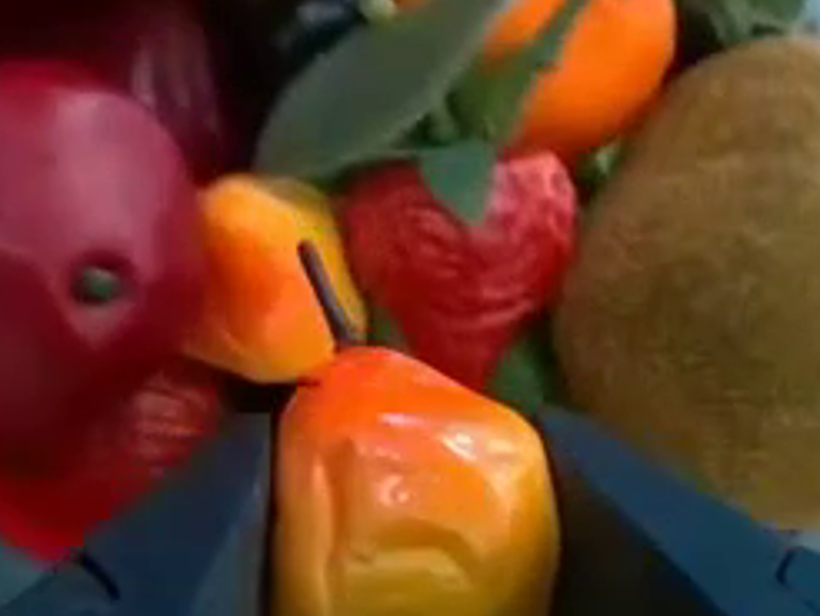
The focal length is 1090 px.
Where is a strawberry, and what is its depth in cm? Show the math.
Location: (465, 268)
Opposite edges: (358, 285), (567, 265)
Apparent size = √((567 - 358)² + (285 - 265)²) = 210 px
Physical size ≈ 2.8 cm
Distance from the camera = focal length · physical size / apparent size = 1090 · 2.8 / 210 = 14.5 cm
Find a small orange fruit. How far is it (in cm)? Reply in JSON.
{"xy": [405, 511], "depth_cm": 9.1}
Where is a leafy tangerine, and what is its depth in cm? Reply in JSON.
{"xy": [541, 11], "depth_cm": 14.3}
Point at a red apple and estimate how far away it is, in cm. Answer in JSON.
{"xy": [8, 241], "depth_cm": 11.8}
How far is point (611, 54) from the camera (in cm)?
15.2
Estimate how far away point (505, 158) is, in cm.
14.7
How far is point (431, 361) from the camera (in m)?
0.142
